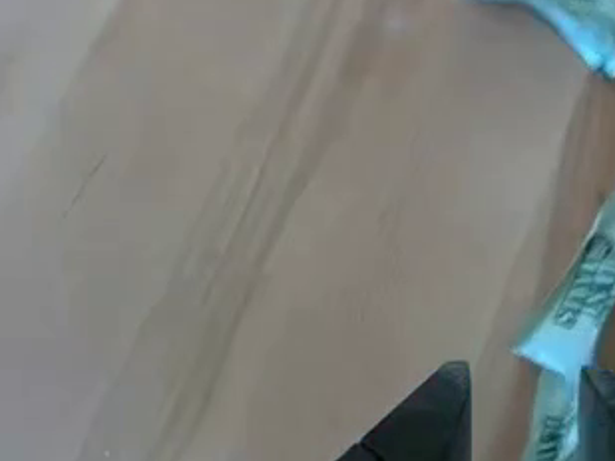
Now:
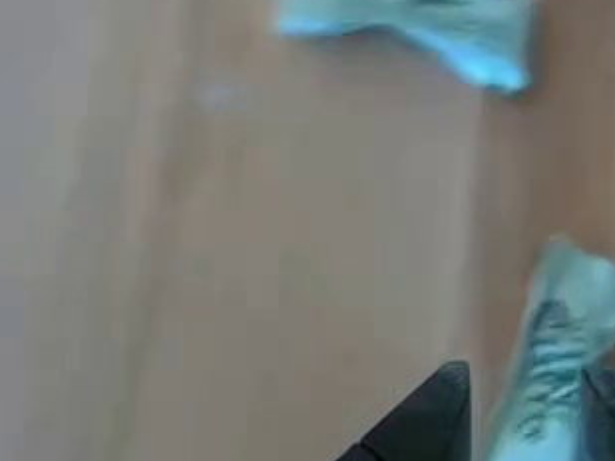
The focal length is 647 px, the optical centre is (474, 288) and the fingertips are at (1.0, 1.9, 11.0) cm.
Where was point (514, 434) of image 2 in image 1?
[554, 318]
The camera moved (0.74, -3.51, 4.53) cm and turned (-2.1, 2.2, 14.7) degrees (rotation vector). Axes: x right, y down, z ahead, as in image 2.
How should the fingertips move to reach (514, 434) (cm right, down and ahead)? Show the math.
Same point in image 1: (554, 318)
Lens distortion: small
Without the rotation = (554, 318) rotated by (2.1, -2.2, -14.7) degrees = (531, 276)
Disparity in y = 276 - 434 = -158 px
Pixels from centre = 276 - 288 = -12 px
Depth = (focal length × move down - pixels from centre × move ahead) / disparity = (647 × (-3.51) - (-12) × 4.53) / (-158) = (-2270.97 - (-54.36)) / (-158) = -2216.61 / (-158) = 14.0 cm
Right of the camera = (x - centre x) × depth / focal length = (514 - 474) × 14.0 / 647 = 0.9 cm
Down from the camera = (y - centre y) × depth / focal length = (434 - 288) × 14.0 / 647 = 3.2 cm
From the fingertips = (right, down, depth) - fingertips = (0.9, 3.2, 14.0) - (1.0, 1.9, 11.0) = (-0.1, 1.3, 3.0) cm
Is that point where the fingertips would close? no
